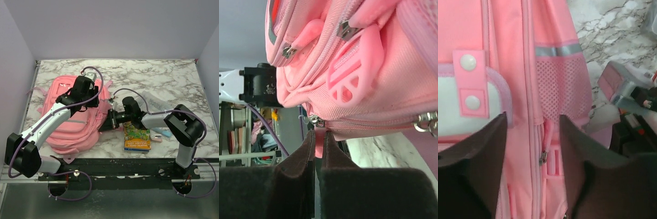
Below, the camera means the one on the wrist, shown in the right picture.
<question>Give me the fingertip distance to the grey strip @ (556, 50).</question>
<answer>I'd put it at 6.2 cm.</answer>
